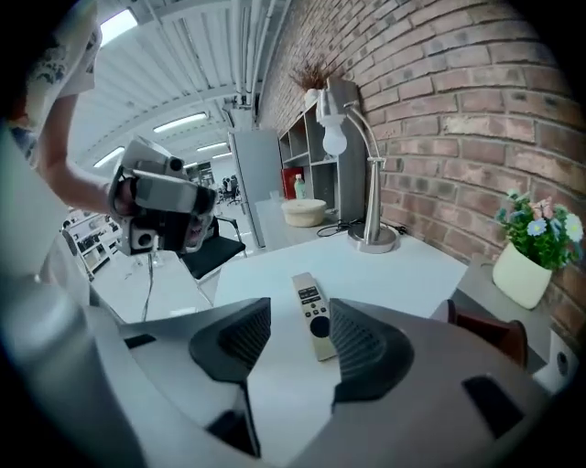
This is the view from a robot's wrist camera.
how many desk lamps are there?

There is one desk lamp.

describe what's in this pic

A wrist or handheld gripper view of a white table in a workshop-like room, with a remote between the gripper's fingers, a lamp and potted flowers by a brick wall, and a person's arm with another gripper device on the left.

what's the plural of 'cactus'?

The plural is 'cacti', though 'cactuses' is also accepted.

How far is the remote near (x=312, y=315) from where the picture was taken, in inches? Roughly is fine.

8

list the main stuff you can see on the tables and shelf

remote, desk lamp, flower pot, cream bowl, bottle, dried plant

